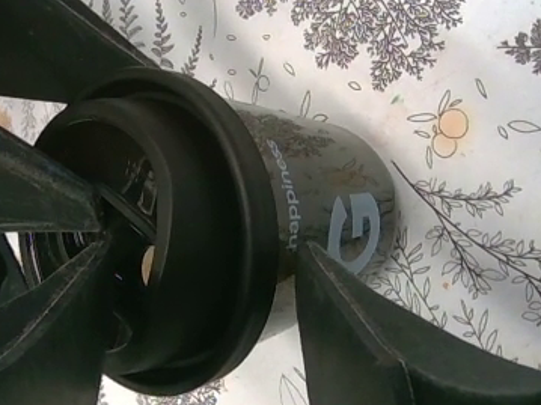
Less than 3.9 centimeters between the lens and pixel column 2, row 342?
no
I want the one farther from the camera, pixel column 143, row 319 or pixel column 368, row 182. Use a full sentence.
In terms of distance to the camera, between pixel column 143, row 319 and pixel column 368, row 182 the larger belongs to pixel column 368, row 182.
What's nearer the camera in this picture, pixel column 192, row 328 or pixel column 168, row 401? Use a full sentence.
Between pixel column 168, row 401 and pixel column 192, row 328, the nearer to the camera turns out to be pixel column 192, row 328.
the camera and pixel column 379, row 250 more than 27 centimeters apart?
no
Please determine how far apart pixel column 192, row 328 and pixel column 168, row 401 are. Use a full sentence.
Measured in 3D, the distance from pixel column 192, row 328 to pixel column 168, row 401 is 18.7 centimeters.
